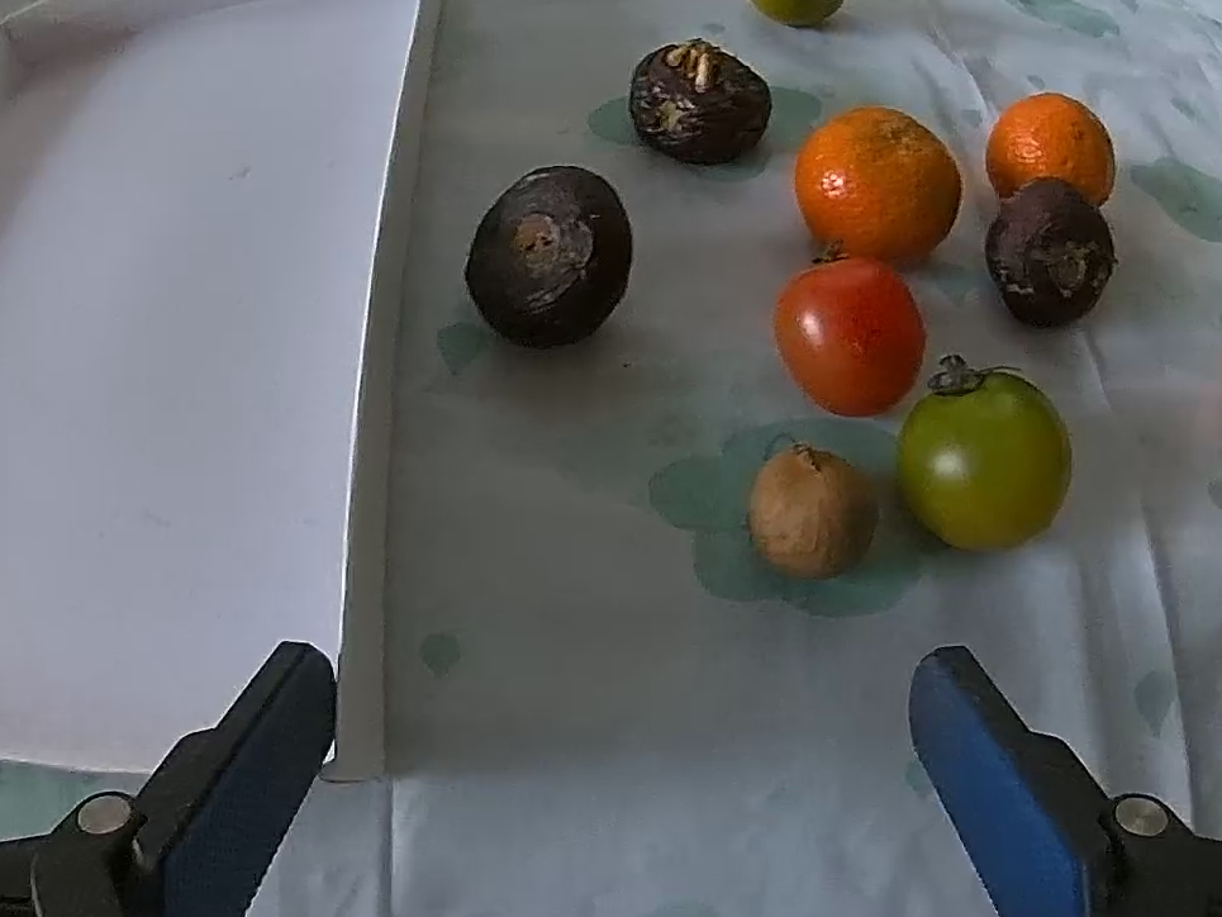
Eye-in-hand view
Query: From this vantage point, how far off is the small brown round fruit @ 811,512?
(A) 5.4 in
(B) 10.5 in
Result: A
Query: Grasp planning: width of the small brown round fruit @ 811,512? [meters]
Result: 0.024 m.
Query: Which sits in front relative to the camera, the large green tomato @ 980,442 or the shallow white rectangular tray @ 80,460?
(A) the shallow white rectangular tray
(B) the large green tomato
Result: B
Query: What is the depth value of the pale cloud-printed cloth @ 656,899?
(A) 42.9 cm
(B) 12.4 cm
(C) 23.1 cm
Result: B
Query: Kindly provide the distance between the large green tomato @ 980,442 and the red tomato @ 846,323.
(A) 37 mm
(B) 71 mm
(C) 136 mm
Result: A
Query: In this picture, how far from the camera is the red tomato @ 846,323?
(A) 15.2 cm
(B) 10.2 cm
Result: A
